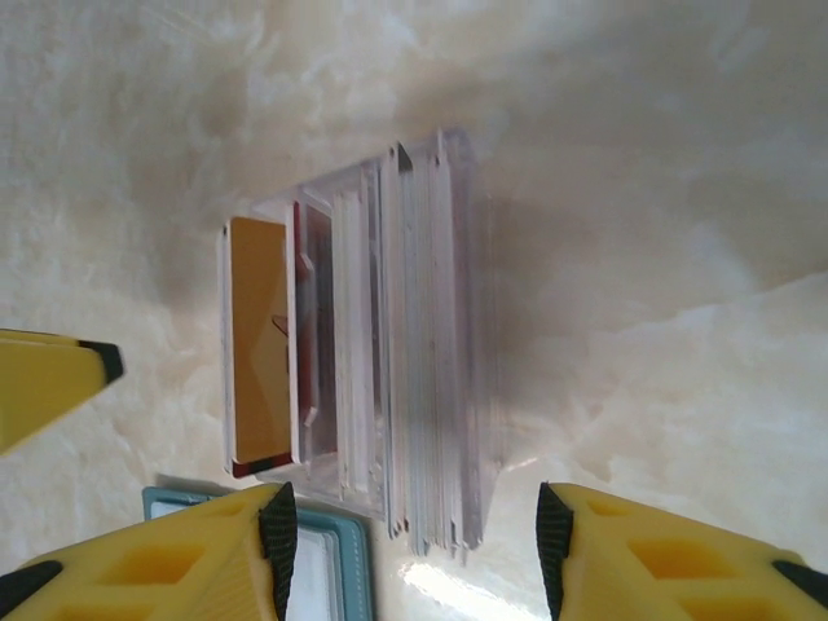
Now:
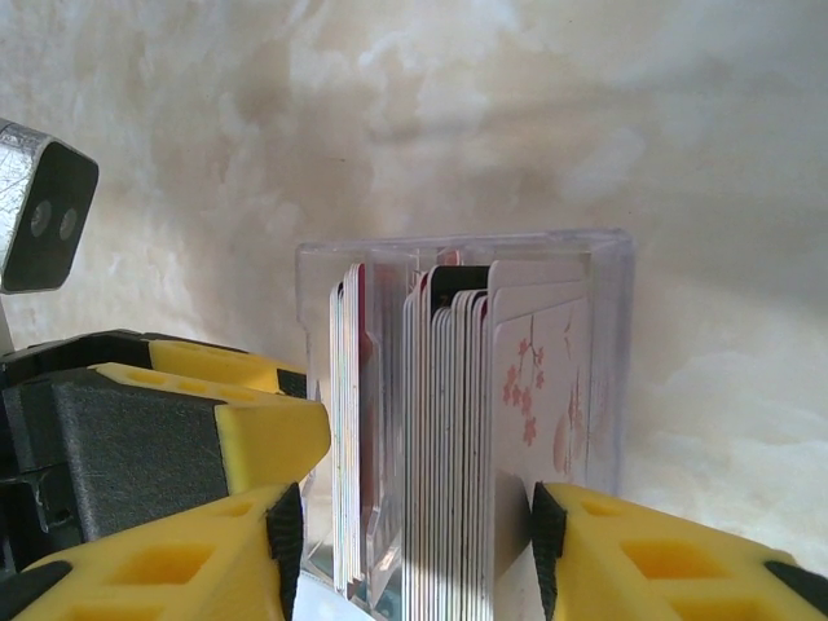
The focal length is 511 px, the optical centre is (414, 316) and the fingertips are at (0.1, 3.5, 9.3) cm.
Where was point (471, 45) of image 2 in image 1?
[384, 59]
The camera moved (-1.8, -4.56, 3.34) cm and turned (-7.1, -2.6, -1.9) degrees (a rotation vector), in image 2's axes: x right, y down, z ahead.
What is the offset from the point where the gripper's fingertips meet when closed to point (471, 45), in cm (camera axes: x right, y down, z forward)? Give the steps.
In image 1: (384, 59)
Lens distortion: small
Corrected for the turn = (384, 59) rotated by (7.1, 2.6, 1.9) degrees = (416, -26)
Parallax in y = -26 - 45 = -71 px
Pixels from centre = -26 - 316 = -342 px
Depth = (focal length * move down - pixels from centre * move ahead) / parallax = (511 * (-4.56) - (-342) * 3.34) / (-71) = (-2330.16 - (-1142.28)) / (-71) = -1187.88 / (-71) = 16.7 cm
Right of the camera = (x - centre x) * depth / focal length = (471 - 414) * 16.7 / 511 = 1.9 cm
Down from the camera = (y - centre y) * depth / focal length = (45 - 316) * 16.7 / 511 = -8.9 cm
Offset = (right, down, depth) - fingertips = (1.9, -8.9, 16.7) - (0.1, 3.5, 9.3) = (1.8, -12.4, 7.4) cm
Between the fingers? no
